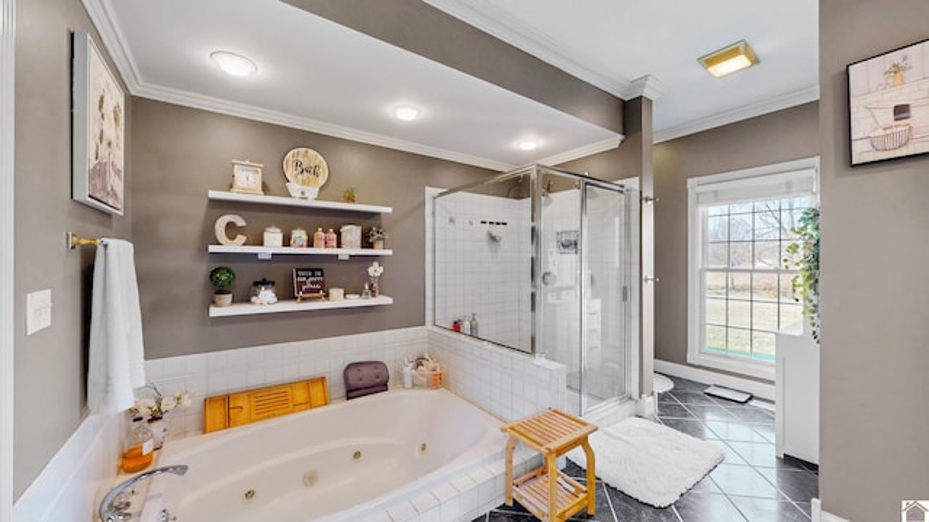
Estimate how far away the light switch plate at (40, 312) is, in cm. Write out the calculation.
Edge pixels: (39, 290), (39, 331)
Actual size: about 11.8 cm
Size in pixels = 331 - 290 = 41 px
Focal length: about 350 px
Distance from the camera = focal length * actual size / size in pixels = 350 * 11.8 / 41 = 100.7 cm
